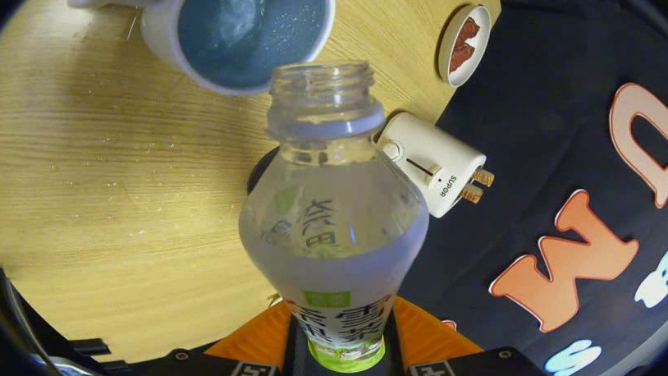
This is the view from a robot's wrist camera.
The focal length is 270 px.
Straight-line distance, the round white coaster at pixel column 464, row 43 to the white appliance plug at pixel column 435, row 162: 0.284 metres.
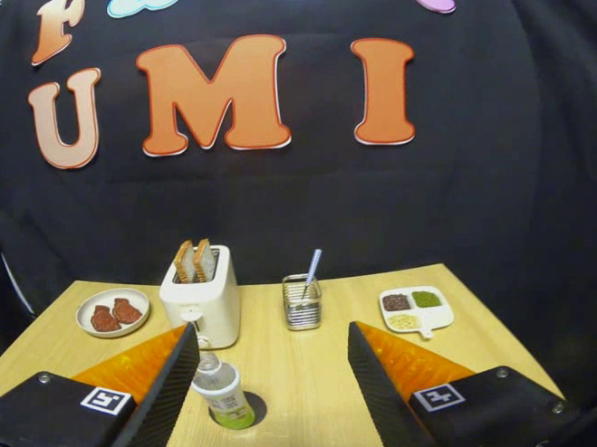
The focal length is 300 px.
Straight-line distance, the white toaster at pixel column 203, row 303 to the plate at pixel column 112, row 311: 0.304 metres.
